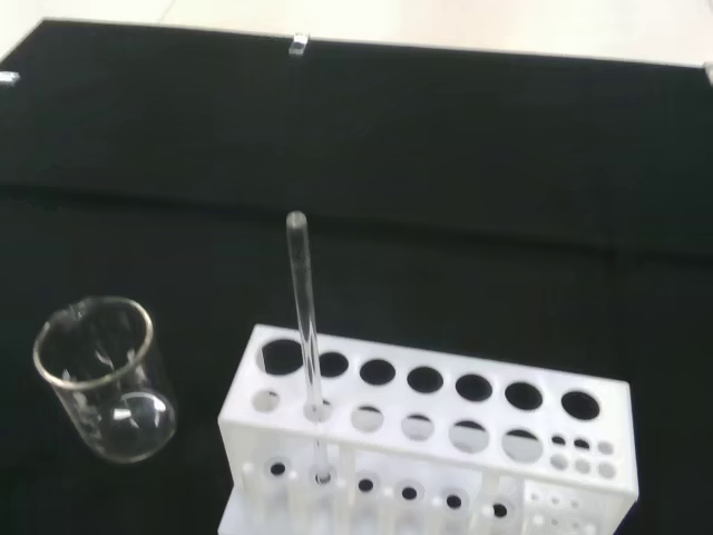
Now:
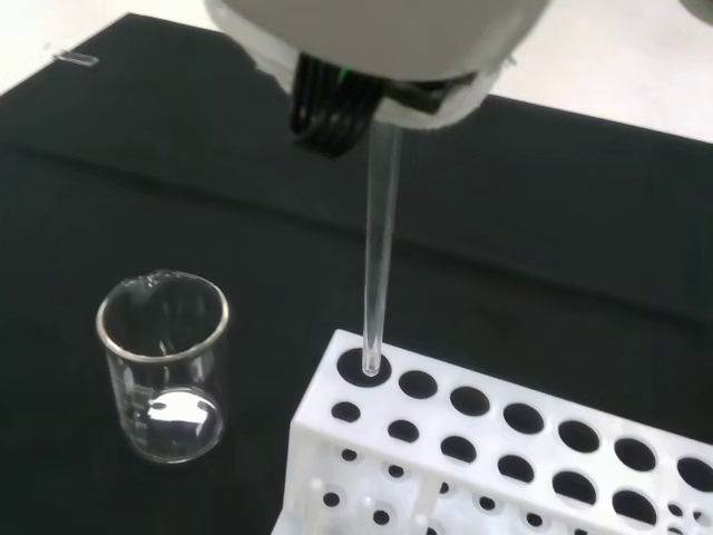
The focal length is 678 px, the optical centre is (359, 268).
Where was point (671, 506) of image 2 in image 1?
[555, 438]
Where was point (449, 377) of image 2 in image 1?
[359, 353]
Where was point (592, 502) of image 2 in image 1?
[484, 445]
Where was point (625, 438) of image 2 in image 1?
[515, 383]
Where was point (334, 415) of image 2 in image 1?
[256, 406]
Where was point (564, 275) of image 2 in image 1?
[484, 224]
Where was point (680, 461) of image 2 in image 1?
[564, 396]
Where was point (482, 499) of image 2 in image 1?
hidden
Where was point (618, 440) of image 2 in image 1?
[509, 386]
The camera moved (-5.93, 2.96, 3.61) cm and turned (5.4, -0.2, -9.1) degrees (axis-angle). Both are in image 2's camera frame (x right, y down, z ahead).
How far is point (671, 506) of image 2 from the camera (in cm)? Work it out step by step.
Same point in image 1: (555, 438)
Lens distortion: small
Corrected for the turn = (555, 438) rotated by (-5.4, 0.2, 9.1) degrees = (528, 538)
Shift in x = 528 - 671 = -143 px
Pixels from centre = 528 - 359 = 169 px
Depth = (focal length * move right - pixels from centre * move ahead) / shift = (678 * (-5.93) - 169 * 3.61) / (-143) = (-4020.54 - 610.09) / (-143) = -4630.63 / (-143) = 32.4 cm
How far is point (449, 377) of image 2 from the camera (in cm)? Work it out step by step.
Same point in image 1: (359, 353)
Lens distortion: small
Corrected for the turn = (359, 353) rotated by (-5.4, 0.2, 9.1) degrees = (343, 418)
Shift in x = 343 - 449 = -106 px
Pixels from centre = 343 - 359 = -16 px
Depth = (focal length * move right - pixels from centre * move ahead) / shift = (678 * (-5.93) - (-16) * 3.61) / (-106) = (-4020.54 - (-57.76)) / (-106) = -3962.78 / (-106) = 37.4 cm
